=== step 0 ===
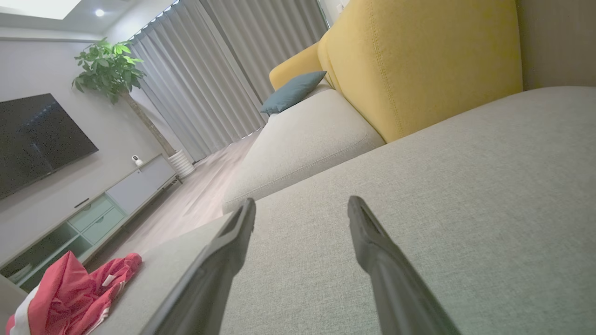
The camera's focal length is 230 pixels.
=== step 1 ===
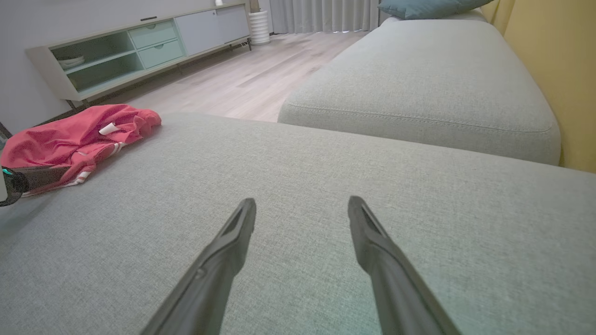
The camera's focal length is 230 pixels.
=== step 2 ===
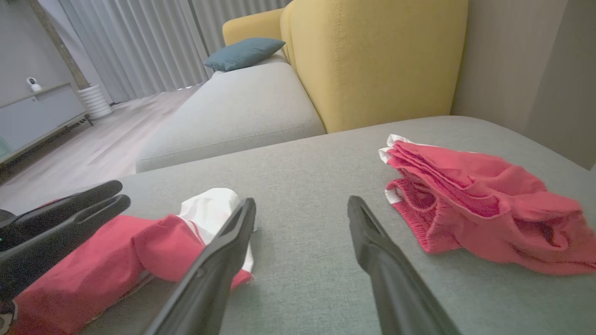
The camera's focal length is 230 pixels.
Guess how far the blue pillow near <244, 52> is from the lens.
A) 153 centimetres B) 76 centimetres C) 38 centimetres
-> A) 153 centimetres
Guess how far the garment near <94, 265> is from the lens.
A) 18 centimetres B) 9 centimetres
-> A) 18 centimetres
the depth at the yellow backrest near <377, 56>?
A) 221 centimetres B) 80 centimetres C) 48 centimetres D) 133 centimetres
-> C) 48 centimetres
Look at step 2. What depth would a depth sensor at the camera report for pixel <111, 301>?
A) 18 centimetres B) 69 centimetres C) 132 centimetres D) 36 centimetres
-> A) 18 centimetres
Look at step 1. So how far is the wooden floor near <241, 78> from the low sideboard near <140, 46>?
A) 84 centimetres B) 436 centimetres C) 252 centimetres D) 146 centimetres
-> A) 84 centimetres
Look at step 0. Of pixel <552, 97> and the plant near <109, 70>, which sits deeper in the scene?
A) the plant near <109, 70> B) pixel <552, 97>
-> A) the plant near <109, 70>
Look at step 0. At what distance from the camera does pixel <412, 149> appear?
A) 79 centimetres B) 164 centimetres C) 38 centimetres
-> C) 38 centimetres
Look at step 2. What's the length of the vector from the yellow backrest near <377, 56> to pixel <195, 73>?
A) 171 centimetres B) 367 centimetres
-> B) 367 centimetres
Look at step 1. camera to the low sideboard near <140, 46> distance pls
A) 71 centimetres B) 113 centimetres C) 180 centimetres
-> C) 180 centimetres
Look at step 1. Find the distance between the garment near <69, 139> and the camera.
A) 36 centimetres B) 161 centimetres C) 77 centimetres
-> A) 36 centimetres
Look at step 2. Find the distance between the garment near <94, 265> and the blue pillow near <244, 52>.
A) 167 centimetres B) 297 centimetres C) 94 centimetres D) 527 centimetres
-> A) 167 centimetres
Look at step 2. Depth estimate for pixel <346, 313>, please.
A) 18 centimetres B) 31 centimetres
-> A) 18 centimetres
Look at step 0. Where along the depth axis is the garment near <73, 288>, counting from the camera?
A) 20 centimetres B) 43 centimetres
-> B) 43 centimetres
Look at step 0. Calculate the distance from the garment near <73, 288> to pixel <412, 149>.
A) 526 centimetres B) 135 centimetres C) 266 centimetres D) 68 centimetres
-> D) 68 centimetres
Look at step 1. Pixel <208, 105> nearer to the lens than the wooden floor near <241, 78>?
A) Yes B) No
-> A) Yes
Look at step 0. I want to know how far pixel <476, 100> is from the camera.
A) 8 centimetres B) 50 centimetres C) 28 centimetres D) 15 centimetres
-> B) 50 centimetres
